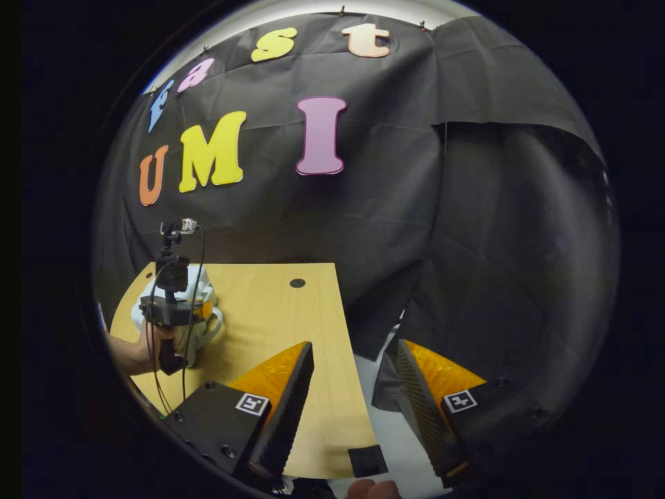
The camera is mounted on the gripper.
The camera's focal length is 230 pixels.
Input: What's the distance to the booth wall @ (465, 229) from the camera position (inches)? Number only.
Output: 27.4
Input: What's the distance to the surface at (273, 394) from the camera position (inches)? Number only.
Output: 3.3
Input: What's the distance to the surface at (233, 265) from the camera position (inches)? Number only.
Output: 35.6
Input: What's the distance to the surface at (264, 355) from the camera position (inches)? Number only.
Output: 19.3
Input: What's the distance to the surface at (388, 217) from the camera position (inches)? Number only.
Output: 34.6
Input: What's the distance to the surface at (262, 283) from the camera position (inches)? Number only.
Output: 31.3
